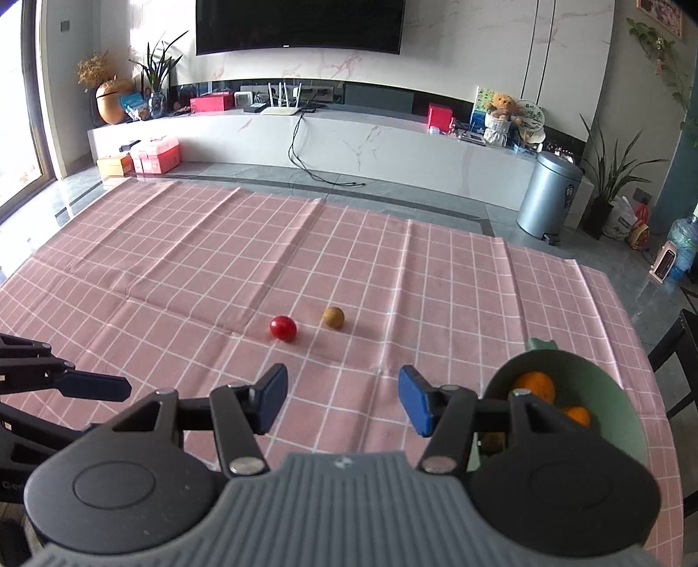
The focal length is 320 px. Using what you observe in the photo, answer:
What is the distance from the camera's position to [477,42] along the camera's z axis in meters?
1.258

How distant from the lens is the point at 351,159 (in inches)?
65.00

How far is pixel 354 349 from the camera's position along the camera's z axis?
360 mm

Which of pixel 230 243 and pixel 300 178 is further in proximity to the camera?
pixel 300 178

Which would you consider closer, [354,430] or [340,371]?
[354,430]

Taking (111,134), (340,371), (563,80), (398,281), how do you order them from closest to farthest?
(340,371)
(398,281)
(563,80)
(111,134)

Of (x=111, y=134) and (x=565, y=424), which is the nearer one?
(x=565, y=424)

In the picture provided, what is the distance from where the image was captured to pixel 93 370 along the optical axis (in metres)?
0.298

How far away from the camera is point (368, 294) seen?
428mm

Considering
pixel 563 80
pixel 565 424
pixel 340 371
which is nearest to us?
pixel 565 424

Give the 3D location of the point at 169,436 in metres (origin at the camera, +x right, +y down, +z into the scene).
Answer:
(-0.040, 0.032, 0.062)

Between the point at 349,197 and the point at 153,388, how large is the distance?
1.376m

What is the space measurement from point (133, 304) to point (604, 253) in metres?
2.092

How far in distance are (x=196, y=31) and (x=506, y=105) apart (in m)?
1.854

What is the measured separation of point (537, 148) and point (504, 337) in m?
1.642

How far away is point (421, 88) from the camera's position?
153.0cm

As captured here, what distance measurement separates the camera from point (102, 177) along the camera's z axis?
1706 millimetres

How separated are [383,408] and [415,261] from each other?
25.3 cm

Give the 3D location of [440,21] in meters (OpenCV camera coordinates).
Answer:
(0.510, -1.444, 1.225)

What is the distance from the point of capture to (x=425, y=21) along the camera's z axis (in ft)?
4.073

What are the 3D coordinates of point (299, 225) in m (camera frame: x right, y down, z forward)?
(-0.074, -0.113, 0.534)

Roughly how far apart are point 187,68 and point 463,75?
5.722ft

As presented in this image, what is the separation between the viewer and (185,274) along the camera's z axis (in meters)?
0.432
